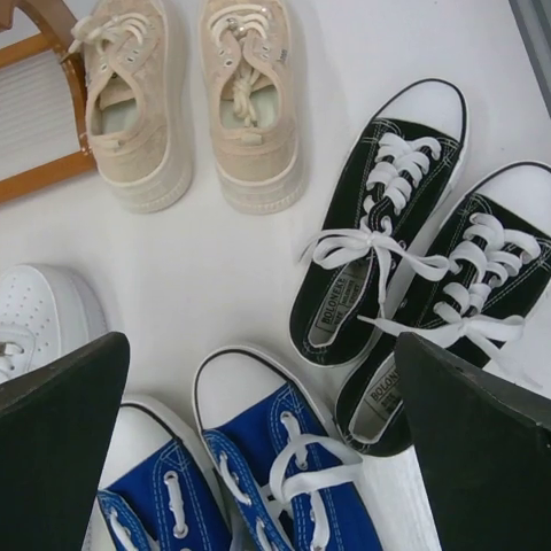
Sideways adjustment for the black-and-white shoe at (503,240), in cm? 16.2 centimetres to the right, roughly.
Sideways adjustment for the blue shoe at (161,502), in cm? 7.0 centimetres to the left, roughly.
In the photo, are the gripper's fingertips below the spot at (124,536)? No.
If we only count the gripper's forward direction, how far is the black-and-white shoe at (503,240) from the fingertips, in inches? Close to 5.4 inches.
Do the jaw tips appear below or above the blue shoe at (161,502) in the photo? In the photo, the jaw tips are above the blue shoe at (161,502).
